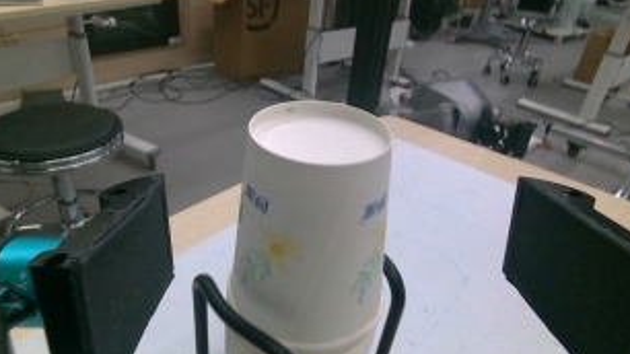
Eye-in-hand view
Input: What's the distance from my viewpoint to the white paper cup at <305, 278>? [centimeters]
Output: 16.5 centimeters
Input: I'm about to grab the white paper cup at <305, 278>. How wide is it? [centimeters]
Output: 5.5 centimeters
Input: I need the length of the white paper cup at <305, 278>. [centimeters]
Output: 9.8 centimeters
